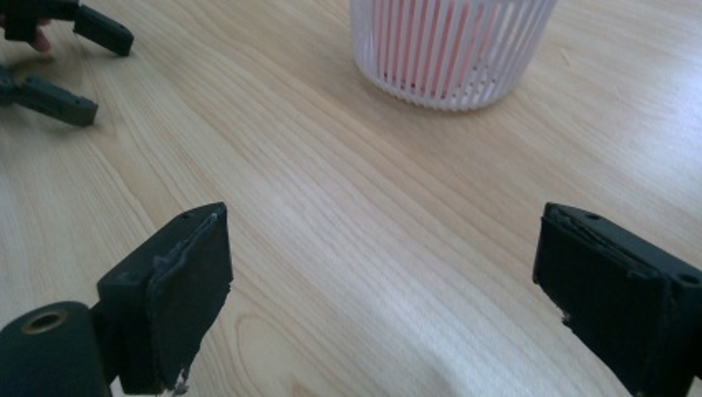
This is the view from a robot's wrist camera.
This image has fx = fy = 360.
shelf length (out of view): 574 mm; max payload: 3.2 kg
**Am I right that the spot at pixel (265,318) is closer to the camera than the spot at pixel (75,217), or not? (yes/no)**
yes

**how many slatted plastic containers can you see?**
just one

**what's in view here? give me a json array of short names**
["slatted plastic basket", "wooden table", "black gripper fingers in the foreground", "black gripper fingers at the top left"]

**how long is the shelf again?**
the shelf is 574 mm long.

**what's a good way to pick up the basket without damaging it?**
grip it gently by its side or rim, since squeezing hard could bend the thin plastic slats.

